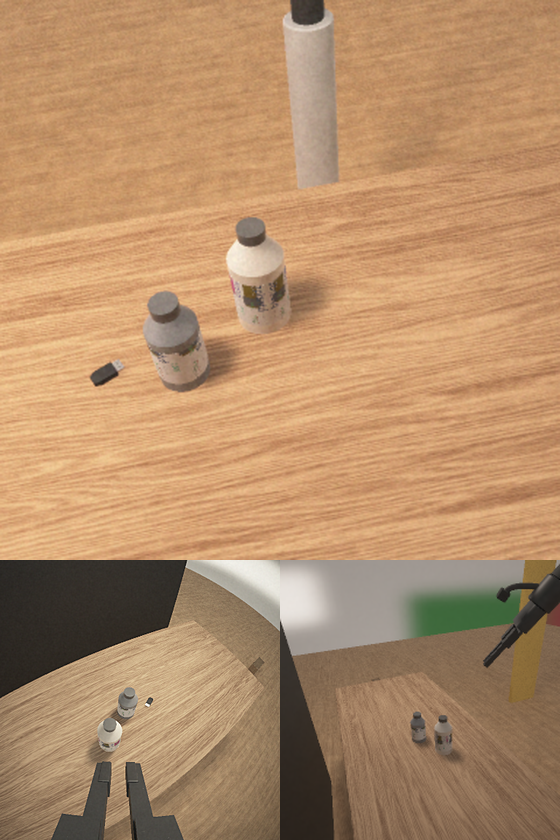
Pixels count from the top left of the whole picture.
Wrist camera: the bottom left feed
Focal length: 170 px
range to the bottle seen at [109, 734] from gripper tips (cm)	23
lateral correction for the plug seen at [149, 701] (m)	0.10 right
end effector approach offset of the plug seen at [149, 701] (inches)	16
